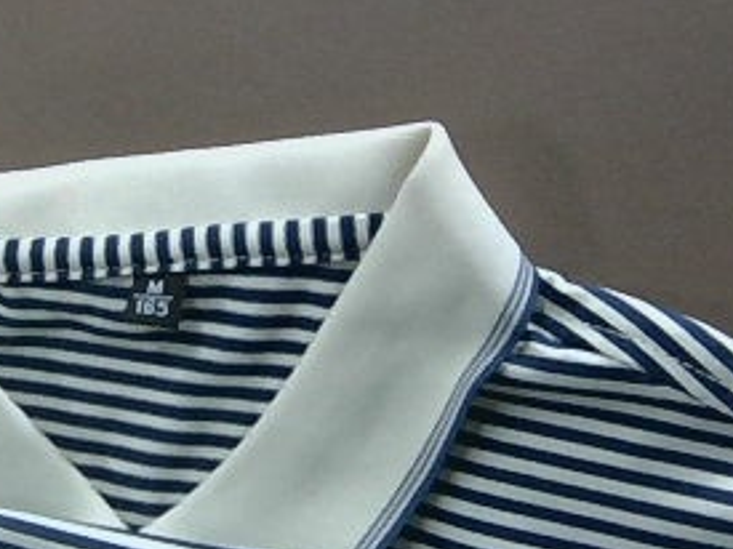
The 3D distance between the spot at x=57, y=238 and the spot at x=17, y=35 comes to 6.1 cm.
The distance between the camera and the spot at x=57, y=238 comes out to 30.0 cm.
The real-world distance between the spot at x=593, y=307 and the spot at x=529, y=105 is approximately 5.1 cm.
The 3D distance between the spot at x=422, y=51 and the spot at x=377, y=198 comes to 4.0 cm.
